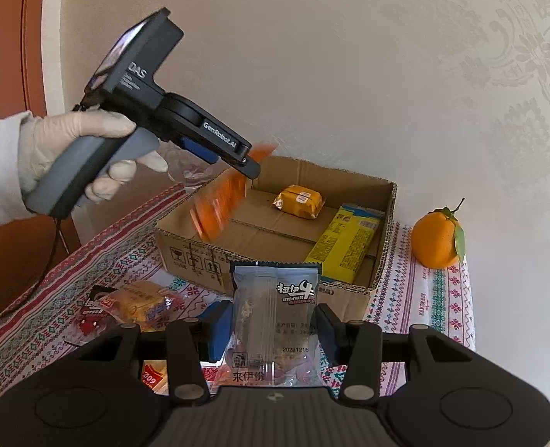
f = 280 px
The box near (269, 244) appears at a camera distance of 38.8 cm.
Point (116, 235) appears at a camera distance of 41.7 cm.
The orange fruit near (436, 238) appears at a camera distance of 34.8 cm.
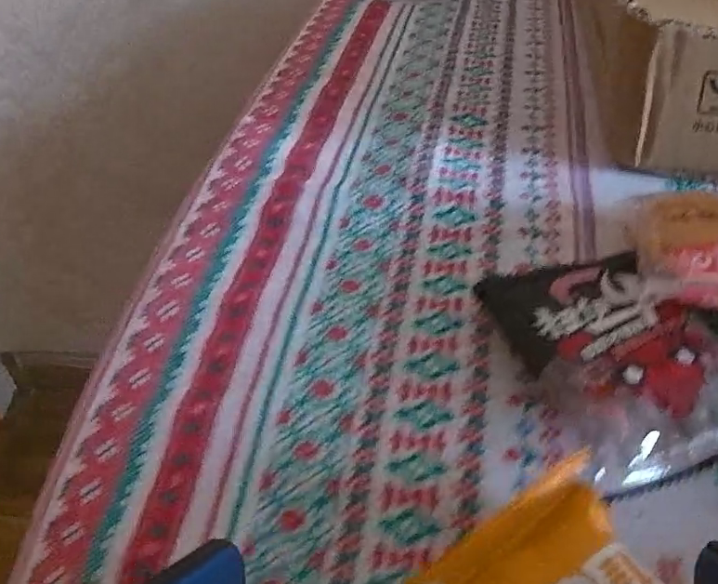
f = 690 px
The patterned tablecloth near (330, 278) appears at a camera distance of 24.2 cm.
The black-and-red packet near (591, 325) appears at a camera distance of 18.7 cm.
Point (633, 186) appears at a camera distance of 26.2 cm.
